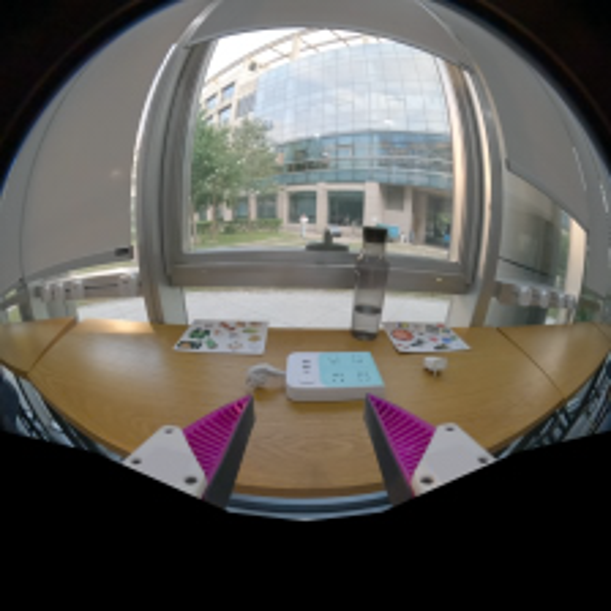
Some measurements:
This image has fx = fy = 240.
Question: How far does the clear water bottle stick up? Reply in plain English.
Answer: In this pose, the height of the clear water bottle is 241 mm.

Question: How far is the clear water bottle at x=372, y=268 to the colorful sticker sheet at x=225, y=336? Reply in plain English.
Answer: Taking depth into account, the clear water bottle at x=372, y=268 and the colorful sticker sheet at x=225, y=336 are 364 mm apart.

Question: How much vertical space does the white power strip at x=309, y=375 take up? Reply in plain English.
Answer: As it sits, the white power strip at x=309, y=375 is 31 mm tall.

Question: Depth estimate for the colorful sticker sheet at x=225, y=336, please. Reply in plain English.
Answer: The distance from the camera to the colorful sticker sheet at x=225, y=336 is 535 mm.

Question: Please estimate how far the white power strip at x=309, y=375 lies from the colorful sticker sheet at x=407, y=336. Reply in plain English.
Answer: The distance of the white power strip at x=309, y=375 from the colorful sticker sheet at x=407, y=336 is about 304 mm.

